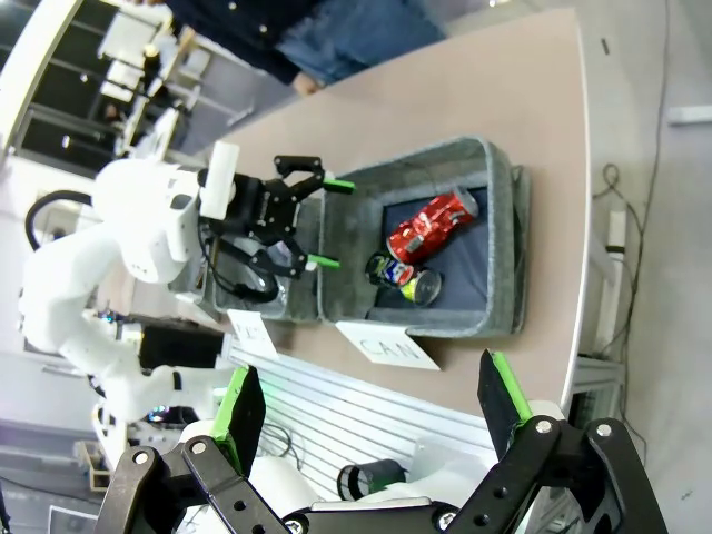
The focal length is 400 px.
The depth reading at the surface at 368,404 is 70.3 centimetres.
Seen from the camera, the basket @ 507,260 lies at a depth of 42.6 centimetres.
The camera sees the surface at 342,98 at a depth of 84.3 centimetres.
